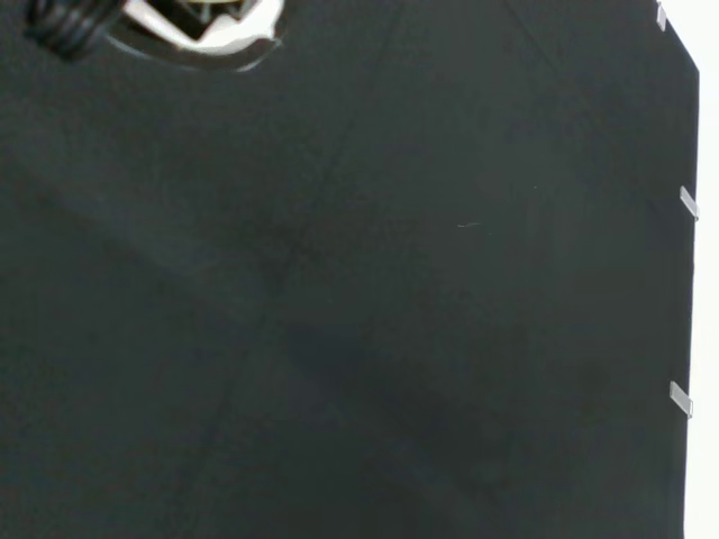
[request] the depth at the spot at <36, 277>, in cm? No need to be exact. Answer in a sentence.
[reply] The distance between the lens and the spot at <36, 277> is 29 cm.
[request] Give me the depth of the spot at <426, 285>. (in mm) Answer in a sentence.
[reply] The distance from the camera to the spot at <426, 285> is 468 mm.
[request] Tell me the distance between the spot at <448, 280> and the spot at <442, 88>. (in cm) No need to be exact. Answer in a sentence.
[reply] A straight line from the spot at <448, 280> to the spot at <442, 88> would be 16 cm long.
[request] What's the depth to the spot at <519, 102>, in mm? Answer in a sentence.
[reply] The range from the camera to the spot at <519, 102> is 611 mm.
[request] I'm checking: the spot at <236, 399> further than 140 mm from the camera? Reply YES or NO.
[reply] YES
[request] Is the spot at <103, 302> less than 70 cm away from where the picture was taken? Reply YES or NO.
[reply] YES
